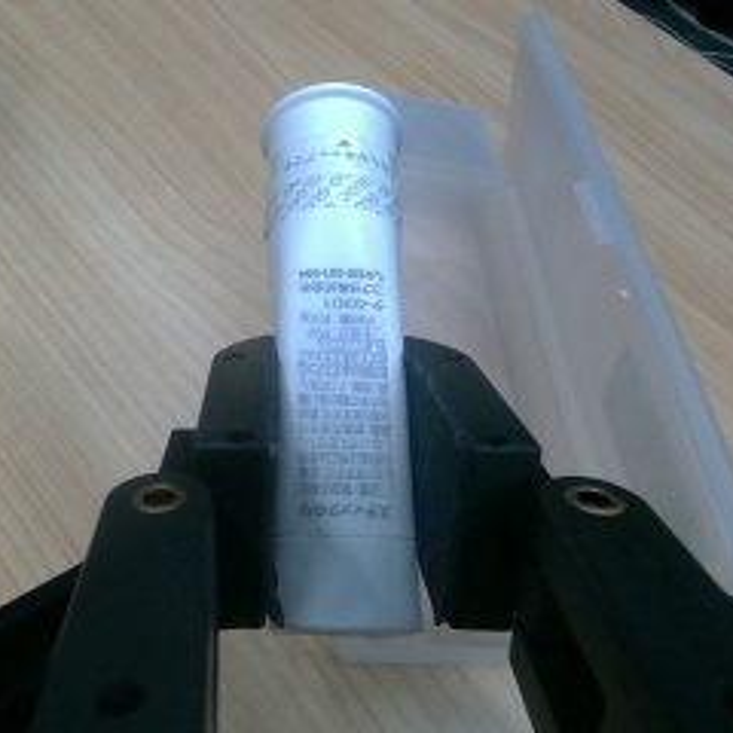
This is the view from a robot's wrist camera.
The white printed tube: how wide? ~18 millimetres.
Where along the depth axis is the white printed tube, counting from the camera? ~89 millimetres.
